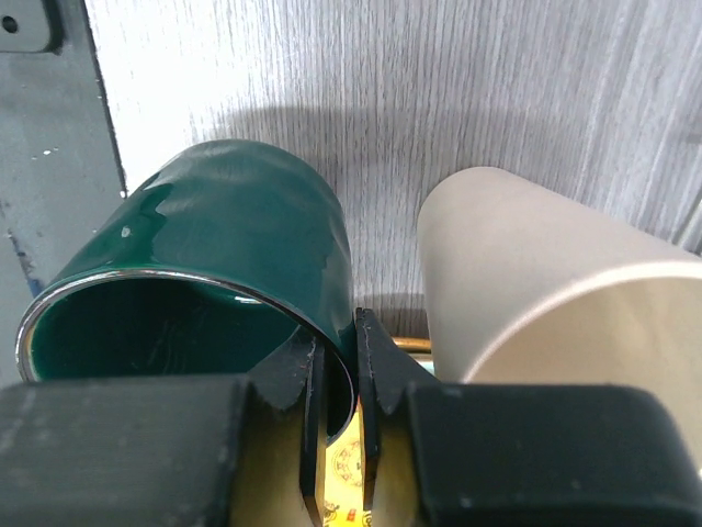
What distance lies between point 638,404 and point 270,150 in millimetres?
136

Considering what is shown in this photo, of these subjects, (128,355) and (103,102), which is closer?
(128,355)

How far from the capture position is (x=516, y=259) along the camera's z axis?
11.0 cm

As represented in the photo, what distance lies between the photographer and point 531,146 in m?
0.20

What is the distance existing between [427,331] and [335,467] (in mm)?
105

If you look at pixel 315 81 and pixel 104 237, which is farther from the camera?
pixel 315 81

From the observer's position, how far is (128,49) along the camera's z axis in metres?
0.18

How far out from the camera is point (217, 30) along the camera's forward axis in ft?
0.58

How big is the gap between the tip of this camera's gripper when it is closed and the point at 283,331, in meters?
0.04

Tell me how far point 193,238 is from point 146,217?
17mm

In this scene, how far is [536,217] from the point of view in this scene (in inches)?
4.95

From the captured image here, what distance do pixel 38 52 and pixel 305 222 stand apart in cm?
14.6

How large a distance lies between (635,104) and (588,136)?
23 mm

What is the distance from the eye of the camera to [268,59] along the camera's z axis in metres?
0.18

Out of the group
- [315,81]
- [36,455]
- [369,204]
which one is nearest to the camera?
[36,455]

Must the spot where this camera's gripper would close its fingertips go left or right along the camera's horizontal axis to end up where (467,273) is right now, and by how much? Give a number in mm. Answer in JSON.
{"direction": "right", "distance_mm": 36}

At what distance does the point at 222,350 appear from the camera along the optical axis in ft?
0.55

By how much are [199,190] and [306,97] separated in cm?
9.2

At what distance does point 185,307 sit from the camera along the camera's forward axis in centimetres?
17.0

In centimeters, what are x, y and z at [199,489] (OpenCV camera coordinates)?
(-1.1, 1.6, 3.1)

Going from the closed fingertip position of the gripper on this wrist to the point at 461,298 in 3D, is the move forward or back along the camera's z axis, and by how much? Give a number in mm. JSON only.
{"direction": "back", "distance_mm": 31}

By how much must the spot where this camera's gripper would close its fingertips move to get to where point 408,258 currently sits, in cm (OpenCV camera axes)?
(3.3, -2.0, 8.0)

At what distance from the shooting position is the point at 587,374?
16.0 cm

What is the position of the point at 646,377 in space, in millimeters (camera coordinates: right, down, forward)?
(97, 38, 141)

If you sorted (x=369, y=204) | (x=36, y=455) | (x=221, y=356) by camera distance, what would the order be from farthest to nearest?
(x=369, y=204) > (x=221, y=356) > (x=36, y=455)

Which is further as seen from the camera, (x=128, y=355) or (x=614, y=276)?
(x=128, y=355)

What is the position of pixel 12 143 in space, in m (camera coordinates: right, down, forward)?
(-0.155, -0.055, 0.194)
